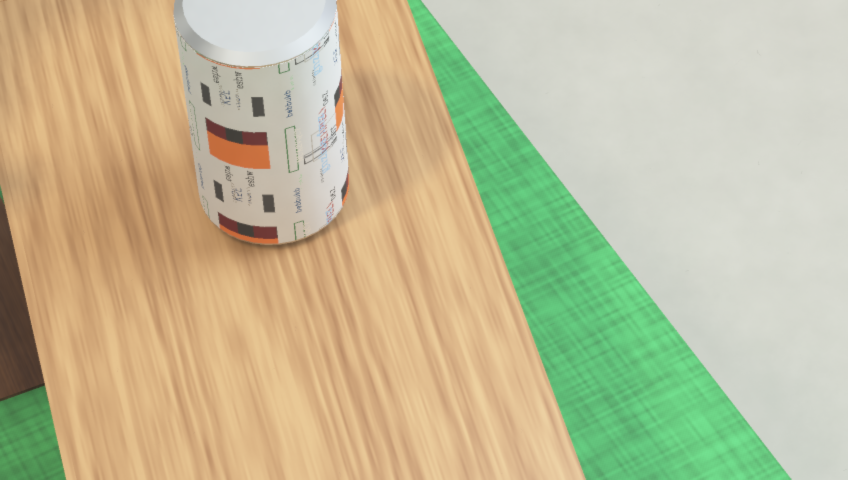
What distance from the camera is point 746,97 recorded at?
2424 millimetres

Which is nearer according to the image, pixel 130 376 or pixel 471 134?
pixel 130 376

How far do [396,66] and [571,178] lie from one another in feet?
3.862

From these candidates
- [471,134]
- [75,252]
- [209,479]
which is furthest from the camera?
[471,134]

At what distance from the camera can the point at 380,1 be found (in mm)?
1226

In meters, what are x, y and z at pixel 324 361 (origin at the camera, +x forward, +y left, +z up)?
(1.097, 0.042, -0.051)

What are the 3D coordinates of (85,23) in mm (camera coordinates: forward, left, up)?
(1222, 158, 101)

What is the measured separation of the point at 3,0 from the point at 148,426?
0.844ft

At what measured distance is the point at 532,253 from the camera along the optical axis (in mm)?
1368

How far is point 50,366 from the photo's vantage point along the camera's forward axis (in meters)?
1.099

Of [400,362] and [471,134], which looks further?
[471,134]

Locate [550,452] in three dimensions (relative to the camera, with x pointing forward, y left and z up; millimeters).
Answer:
(1066, -51, -86)

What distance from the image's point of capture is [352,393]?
1087 millimetres

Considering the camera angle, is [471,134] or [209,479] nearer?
[209,479]

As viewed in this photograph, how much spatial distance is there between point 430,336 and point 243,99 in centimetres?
13.1

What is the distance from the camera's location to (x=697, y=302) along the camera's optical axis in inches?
89.66

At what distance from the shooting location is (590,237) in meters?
1.373

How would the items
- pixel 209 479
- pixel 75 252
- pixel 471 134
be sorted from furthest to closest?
pixel 471 134 → pixel 75 252 → pixel 209 479

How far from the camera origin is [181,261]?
44.57 inches

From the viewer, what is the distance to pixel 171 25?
4.001 feet

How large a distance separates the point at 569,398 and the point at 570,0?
1.237 meters

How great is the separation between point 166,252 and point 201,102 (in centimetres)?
9.0

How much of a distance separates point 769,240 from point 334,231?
1227 millimetres
